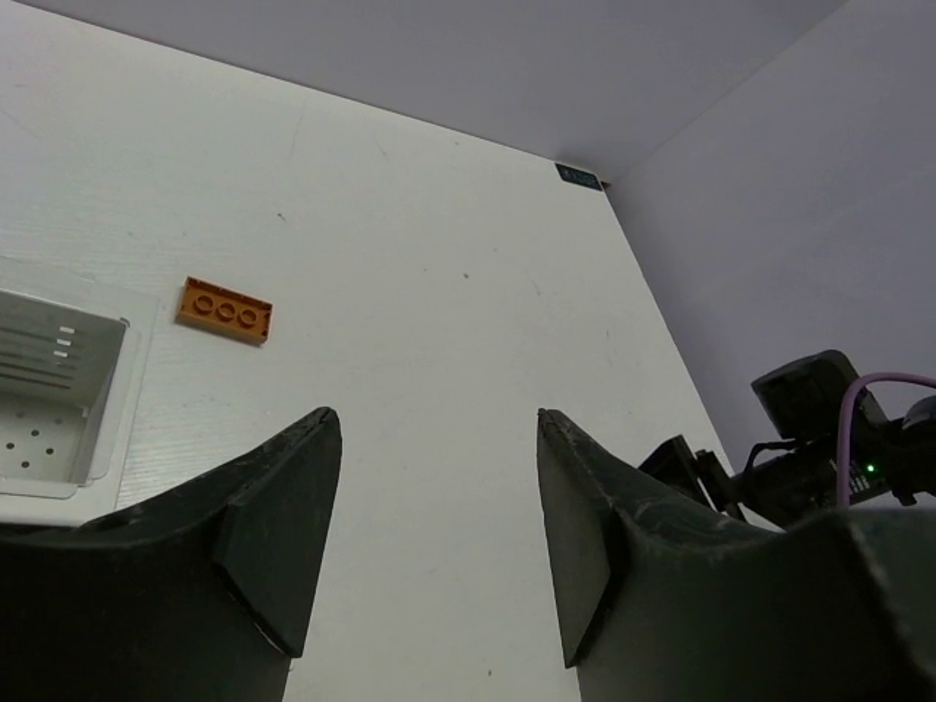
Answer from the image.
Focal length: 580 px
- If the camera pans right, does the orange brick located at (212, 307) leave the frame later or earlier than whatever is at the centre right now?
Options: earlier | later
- earlier
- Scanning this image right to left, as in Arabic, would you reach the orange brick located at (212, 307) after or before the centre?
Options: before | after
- after
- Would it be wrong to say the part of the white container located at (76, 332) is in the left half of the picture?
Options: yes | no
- no
